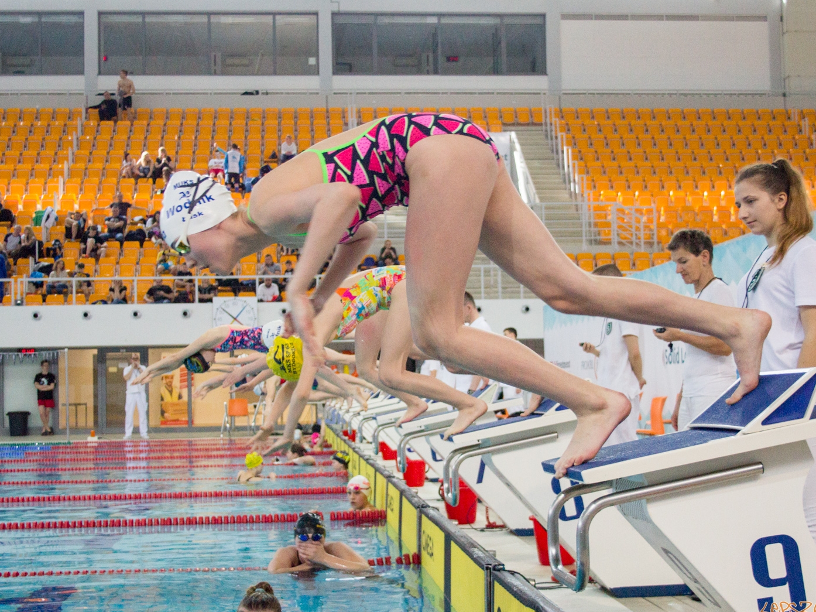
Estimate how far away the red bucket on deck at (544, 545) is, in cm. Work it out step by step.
Edges: (529, 516), (574, 563)
True size ≈ 29.2 cm
Size in the image = √((574 - 529)² + (563 - 516)²) = 65 px
Focal length ≈ 880 px
Distance from the camera = focal length × true size / size in the image = 880 × 29.2 / 65 = 395.3 cm
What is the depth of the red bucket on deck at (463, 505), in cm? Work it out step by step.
Edges: (459, 478), (459, 523)
True size ≈ 27.9 cm
Size in the image = 523 - 478 = 45 px
Distance from the camera = focal length × true size / size in the image = 880 × 27.9 / 45 = 545.6 cm
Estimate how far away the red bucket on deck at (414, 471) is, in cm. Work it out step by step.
Edges: (414, 459), (414, 487)
True size ≈ 22.0 cm
Size in the image = 487 - 459 = 28 px
Distance from the camera = focal length × true size / size in the image = 880 × 22.0 / 28 = 691.4 cm
